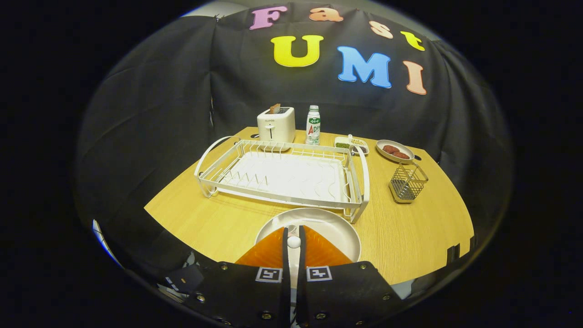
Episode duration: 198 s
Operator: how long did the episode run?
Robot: 198 s
Operator: Quick check: how far is the surface at <314, 248> from the point at pixel <409, 232>, in inches?
Robot: 12.4 inches.
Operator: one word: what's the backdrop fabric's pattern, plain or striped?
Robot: Plain
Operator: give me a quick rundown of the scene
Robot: A gripper is over a light wood table with a white dish rack in the middle and a pale round plate close to the jaws. A white toaster, a bottle, a small wire basket and a plate of reddish-brown items sit around the rack. Behind it is a black curtain with colourful letters reading Fast UMI.
Operator: The empty dish rack at pixel <282, 175> is how far from the plate at pixel <339, 230>, in inches?
Robot: 9.7 inches.
Operator: Taking 26 inches as the threshold, is the plate at pixel <339, 230> beyond it from the camera? Answer yes or no.
Robot: No.
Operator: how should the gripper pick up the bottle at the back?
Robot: Grip gently around its sides, keep upright
Operator: Estimate depth: the point at pixel <409, 232>. Give it in inches.
Robot: 9.7 inches.
